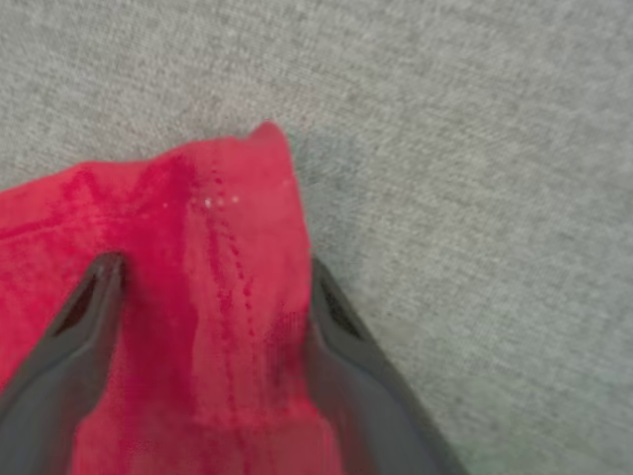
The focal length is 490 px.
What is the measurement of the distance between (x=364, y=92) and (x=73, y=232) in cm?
6.4

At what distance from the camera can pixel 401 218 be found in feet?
0.326

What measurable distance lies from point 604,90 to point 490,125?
2.0 centimetres

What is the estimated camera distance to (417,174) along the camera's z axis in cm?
9.8

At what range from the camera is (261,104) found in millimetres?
94

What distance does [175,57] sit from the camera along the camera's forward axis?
3.59 inches

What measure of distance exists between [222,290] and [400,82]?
0.165 ft

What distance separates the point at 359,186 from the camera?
98 mm

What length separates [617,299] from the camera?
0.344ft

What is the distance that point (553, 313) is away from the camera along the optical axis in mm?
104

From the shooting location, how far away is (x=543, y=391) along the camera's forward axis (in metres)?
0.106

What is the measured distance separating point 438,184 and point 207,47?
0.051 meters

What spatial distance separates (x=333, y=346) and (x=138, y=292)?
0.135ft

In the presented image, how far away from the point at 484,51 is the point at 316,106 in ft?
0.101

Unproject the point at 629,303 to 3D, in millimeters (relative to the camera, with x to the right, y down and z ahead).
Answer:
(55, 12, 105)

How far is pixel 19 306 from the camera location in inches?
3.74

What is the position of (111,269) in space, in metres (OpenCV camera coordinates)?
(-0.039, 0.006, 0.088)

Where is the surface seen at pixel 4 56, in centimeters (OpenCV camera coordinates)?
(-6.3, -3.8, 8.8)
